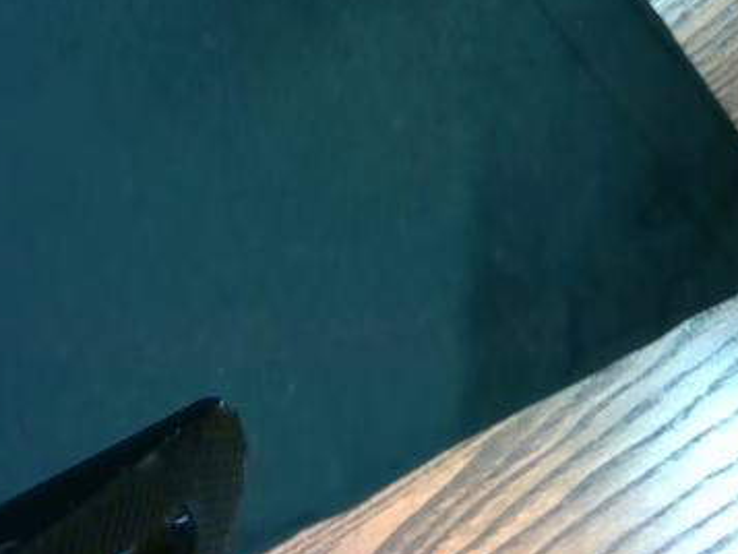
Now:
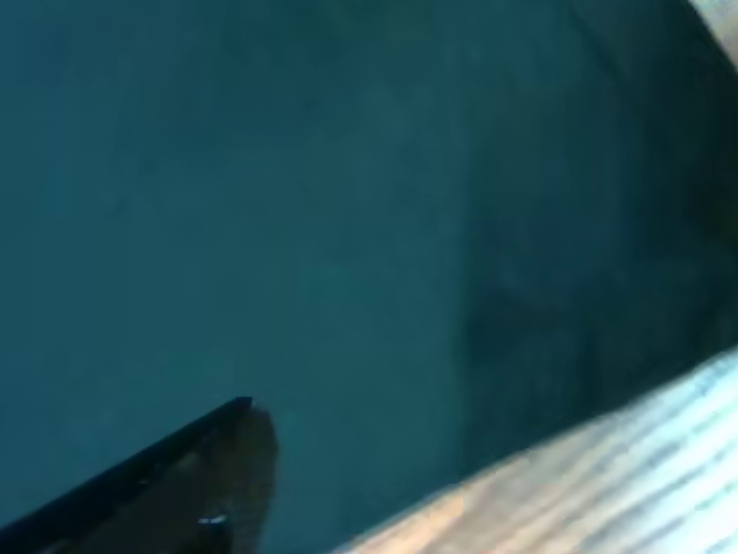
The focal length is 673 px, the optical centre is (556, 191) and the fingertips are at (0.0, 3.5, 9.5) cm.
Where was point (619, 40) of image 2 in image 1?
[591, 44]
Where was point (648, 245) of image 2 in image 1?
[623, 222]
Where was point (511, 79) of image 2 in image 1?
[498, 75]
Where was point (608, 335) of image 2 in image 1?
[589, 304]
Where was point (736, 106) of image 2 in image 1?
[695, 100]
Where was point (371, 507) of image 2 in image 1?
[376, 467]
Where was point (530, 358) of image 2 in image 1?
[520, 326]
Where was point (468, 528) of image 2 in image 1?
[464, 484]
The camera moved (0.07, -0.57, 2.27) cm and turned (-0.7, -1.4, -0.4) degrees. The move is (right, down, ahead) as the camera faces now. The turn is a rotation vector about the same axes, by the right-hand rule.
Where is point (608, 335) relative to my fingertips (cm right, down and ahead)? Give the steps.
In image 1: (589, 304)
Lens distortion: small
With the camera's turn undone = (589, 304) rotated by (0.7, 1.4, 0.4) degrees = (605, 296)
Disparity in y = 296 − 335 = -39 px
Pixels from centre = 296 − 191 = 105 px
Depth = (focal length × move down − pixels from centre × move ahead) / disparity = (673 × (-0.57) − 105 × 2.27) / (-39) = (-383.61 − 238.35) / (-39) = -621.96 / (-39) = 15.9 cm
Right of the camera = (x − centre x) × depth / focal length = (608 − 556) × 15.9 / 673 = 1.2 cm
Down from the camera = (y − centre y) × depth / focal length = (335 − 191) × 15.9 / 673 = 3.4 cm
From the fingertips = (right, down, depth) − fingertips = (1.2, 3.4, 15.9) − (0.0, 3.5, 9.5) = (1.2, -0.1, 6.4) cm
Between the fingers? no
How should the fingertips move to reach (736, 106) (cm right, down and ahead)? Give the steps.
In image 1: (695, 100)
Lens distortion: small
With the camera's turn undone = (695, 100) rotated by (0.7, 1.4, 0.4) degrees = (713, 92)
Disparity in x = 713 − 736 = -23 px
Pixels from centre = 713 − 556 = 157 px
Depth = (focal length × move right − pixels from centre × move ahead) / disparity = (673 × 0.07 − 157 × 2.27) / (-23) = (47.11 − 356.39) / (-23) = -309.28 / (-23) = 13.4 cm
Right of the camera = (x − centre x) × depth / focal length = (736 − 556) × 13.4 / 673 = 3.6 cm
Down from the camera = (y − centre y) × depth / focal length = (106 − 191) × 13.4 / 673 = -1.7 cm
From the fingertips = (right, down, depth) − fingertips = (3.6, -1.7, 13.4) − (0.0, 3.5, 9.5) = (3.6, -5.2, 3.9) cm
Between the fingers? no
